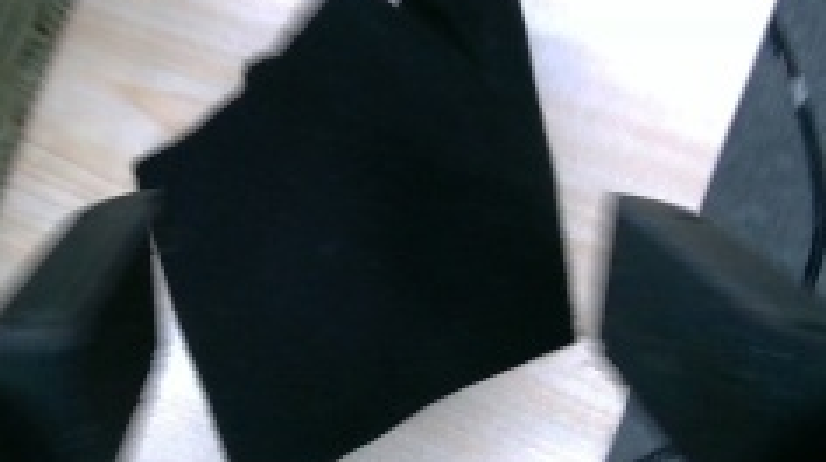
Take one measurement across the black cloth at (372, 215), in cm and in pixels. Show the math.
True size ≈ 9.7 cm
Opposite edges: (306, 26), (436, 396)
Size in pixels = sqrt((436 - 306)^2 + (396 - 26)^2) = 392 px
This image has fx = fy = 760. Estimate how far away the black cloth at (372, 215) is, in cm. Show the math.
Depth = focal length * true size / size in pixels = 760 * 9.7 / 392 = 18.8 cm
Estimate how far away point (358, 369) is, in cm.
18.9
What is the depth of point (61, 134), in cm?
19.9
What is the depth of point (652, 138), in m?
0.182
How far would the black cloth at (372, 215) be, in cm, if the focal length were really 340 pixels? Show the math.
Depth = focal length * true size / size in pixels = 340 * 9.7 / 392 = 8.4 cm
